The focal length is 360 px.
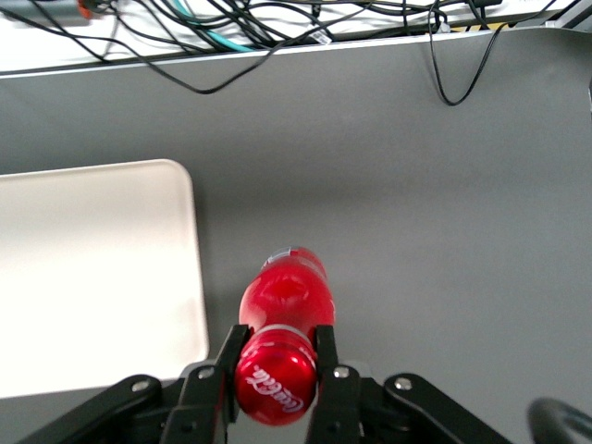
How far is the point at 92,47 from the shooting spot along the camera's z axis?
1.458 ft

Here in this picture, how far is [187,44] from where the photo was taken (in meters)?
0.45

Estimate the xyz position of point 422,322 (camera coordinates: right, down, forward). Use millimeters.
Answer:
(153, 125, 445)

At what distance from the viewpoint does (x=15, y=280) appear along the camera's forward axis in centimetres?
43.4

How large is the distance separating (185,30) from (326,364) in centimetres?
46.8

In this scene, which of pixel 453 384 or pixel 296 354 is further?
pixel 453 384

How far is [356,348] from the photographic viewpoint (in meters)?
0.44

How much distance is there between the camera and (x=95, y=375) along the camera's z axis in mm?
433

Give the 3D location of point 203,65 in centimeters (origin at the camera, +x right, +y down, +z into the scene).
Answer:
(-12.1, -19.8, 44.6)

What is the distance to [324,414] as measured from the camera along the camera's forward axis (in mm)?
82

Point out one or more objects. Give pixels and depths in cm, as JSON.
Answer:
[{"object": "coke bottle", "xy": [284, 294], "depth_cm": 16.2}]

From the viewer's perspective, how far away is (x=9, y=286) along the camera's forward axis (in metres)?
0.43

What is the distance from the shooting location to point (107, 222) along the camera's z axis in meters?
0.44

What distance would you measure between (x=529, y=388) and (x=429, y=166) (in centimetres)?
31.0

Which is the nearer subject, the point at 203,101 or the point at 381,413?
the point at 381,413

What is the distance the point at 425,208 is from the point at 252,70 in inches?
10.93

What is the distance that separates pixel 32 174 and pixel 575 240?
687 millimetres
